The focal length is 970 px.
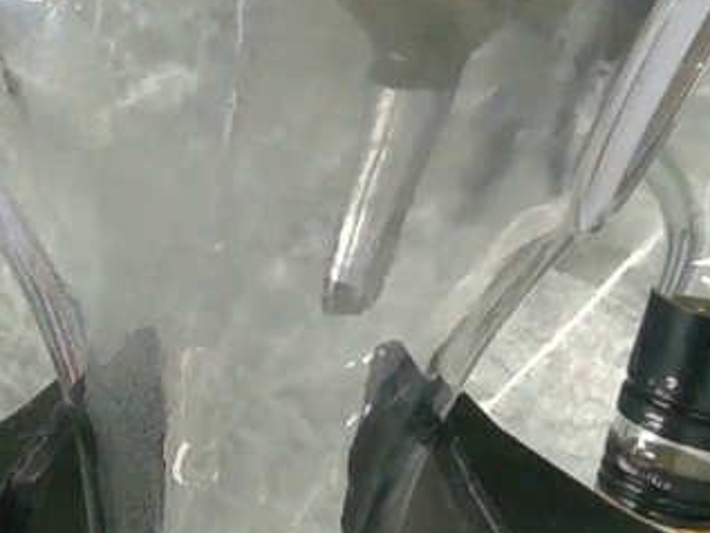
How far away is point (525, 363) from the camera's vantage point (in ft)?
1.063

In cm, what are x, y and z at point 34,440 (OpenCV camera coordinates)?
(-3.3, 1.8, 9.8)

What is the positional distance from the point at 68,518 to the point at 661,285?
0.162 metres

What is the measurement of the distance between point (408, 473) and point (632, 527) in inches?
1.14

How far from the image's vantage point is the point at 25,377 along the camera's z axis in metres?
0.553

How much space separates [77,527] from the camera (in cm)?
9.1

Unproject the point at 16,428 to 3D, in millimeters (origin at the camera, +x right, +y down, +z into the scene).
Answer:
(-36, 17, 102)

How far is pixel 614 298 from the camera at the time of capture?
0.299 m

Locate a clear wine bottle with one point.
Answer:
(234, 106)

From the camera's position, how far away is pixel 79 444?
3.86 inches

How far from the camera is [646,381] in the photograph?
0.218m

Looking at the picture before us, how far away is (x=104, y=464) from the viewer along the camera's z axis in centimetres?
10.0

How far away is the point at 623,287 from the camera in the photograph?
29.7 centimetres

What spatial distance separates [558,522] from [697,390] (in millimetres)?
143
